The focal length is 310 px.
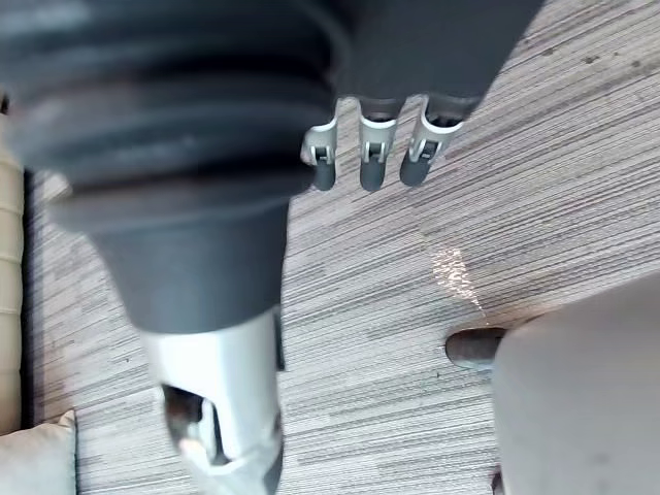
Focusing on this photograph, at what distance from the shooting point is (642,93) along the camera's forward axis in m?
0.493

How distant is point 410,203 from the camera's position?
25.31 inches

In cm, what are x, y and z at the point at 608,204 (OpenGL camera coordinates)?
(46.6, 8.8, -49.7)

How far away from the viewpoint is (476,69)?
65mm

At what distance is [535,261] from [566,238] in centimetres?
5.9

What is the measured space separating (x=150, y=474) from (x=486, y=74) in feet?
3.506

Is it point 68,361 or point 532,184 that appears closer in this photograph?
point 532,184

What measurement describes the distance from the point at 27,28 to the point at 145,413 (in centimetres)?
102.2

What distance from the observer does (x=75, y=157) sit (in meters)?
0.038

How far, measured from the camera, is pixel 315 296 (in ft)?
2.288

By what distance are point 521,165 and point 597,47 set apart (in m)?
0.238

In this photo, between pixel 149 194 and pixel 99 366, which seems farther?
pixel 99 366

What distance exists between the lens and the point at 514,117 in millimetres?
580

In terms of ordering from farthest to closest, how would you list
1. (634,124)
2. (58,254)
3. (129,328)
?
(58,254) → (129,328) → (634,124)

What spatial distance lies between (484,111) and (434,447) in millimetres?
640

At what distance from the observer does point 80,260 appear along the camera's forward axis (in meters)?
1.103

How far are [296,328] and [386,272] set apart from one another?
0.783 feet

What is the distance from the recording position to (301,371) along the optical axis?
2.232 feet

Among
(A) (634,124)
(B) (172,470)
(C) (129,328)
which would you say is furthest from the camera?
(C) (129,328)

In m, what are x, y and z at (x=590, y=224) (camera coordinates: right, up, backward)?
(0.444, 0.057, -0.507)

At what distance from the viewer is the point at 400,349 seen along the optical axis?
1.993 ft

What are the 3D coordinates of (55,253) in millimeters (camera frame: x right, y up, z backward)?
(-1022, 22, -1188)

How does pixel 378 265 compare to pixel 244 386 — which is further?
pixel 378 265
